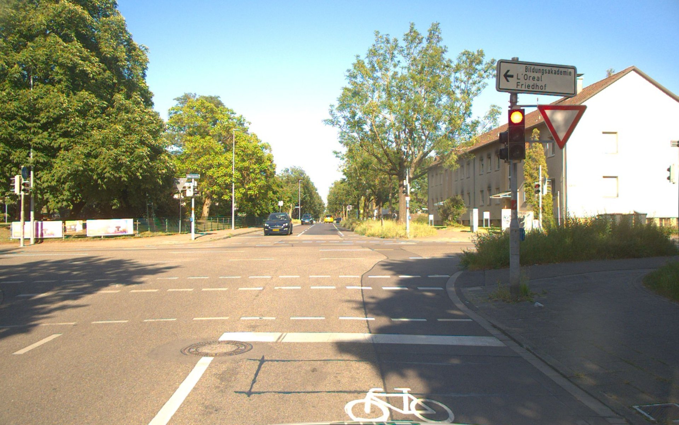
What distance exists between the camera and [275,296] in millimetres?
10131

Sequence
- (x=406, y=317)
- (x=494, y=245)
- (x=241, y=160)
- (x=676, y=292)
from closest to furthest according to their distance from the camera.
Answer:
(x=406, y=317) → (x=676, y=292) → (x=494, y=245) → (x=241, y=160)

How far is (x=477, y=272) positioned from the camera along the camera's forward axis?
43.9 ft

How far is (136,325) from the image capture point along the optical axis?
7.78 metres

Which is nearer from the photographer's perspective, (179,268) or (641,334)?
(641,334)

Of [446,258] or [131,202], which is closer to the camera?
[446,258]

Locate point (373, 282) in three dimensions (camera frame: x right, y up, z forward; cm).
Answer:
(59, -147, 1202)

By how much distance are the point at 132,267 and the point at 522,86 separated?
11788 mm

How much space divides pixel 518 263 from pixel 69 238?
1009 inches

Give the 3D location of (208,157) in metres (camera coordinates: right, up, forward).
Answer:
(-12.00, 4.36, 50.15)

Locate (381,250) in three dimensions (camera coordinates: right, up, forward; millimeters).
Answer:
(1429, -1516, 22194)

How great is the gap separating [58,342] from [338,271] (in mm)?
8114

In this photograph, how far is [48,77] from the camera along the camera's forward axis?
31438mm

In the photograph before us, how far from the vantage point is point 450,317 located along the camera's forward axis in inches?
325

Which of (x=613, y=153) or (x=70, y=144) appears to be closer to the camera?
(x=70, y=144)

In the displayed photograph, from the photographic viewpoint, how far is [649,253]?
14271mm

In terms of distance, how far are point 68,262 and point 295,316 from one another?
42.8 feet

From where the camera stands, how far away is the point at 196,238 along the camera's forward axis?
32826 mm

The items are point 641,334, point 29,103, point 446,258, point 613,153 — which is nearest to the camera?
point 641,334

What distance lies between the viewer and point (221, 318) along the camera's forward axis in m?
8.02

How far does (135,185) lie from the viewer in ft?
102

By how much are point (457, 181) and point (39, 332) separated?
55.7 metres

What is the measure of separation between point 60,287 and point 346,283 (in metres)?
6.07
